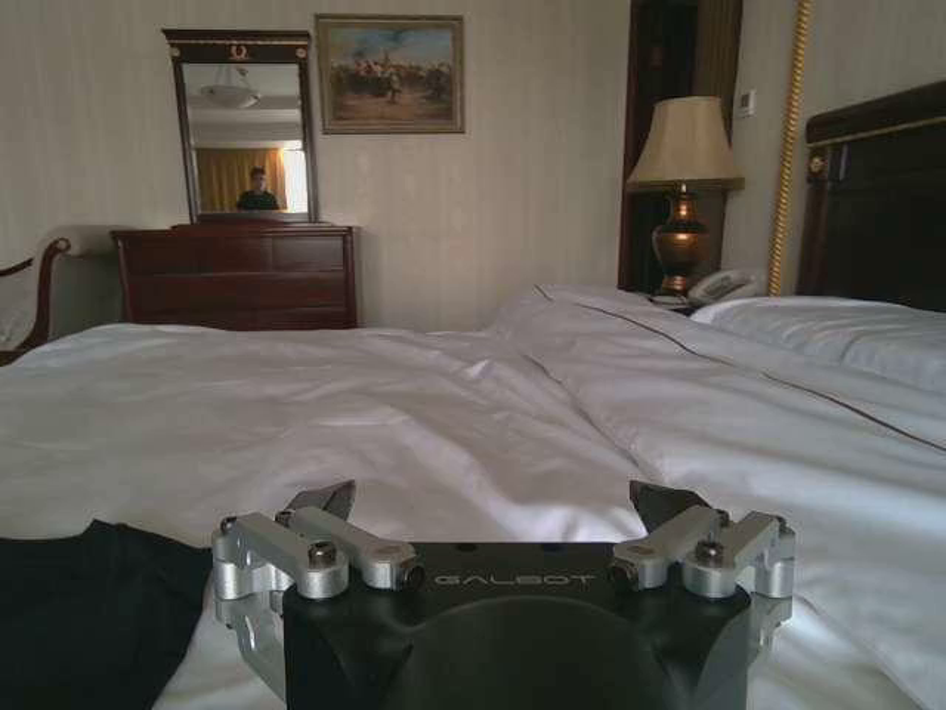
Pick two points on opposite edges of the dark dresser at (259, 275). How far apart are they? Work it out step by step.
Real size ≈ 113.8 cm
Opposite edges: (121, 275), (354, 275)
Size in pixels = 354 - 121 = 233 px
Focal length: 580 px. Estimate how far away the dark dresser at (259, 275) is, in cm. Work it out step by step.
Depth = focal length · real size / size in pixels = 580 · 113.8 / 233 = 283.3 cm
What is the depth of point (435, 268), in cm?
345.0
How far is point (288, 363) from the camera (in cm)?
115.0
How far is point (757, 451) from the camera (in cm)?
49.9
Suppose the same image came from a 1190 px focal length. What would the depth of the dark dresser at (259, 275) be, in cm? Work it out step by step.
Depth = focal length · real size / size in pixels = 1190 · 113.8 / 233 = 581.2 cm
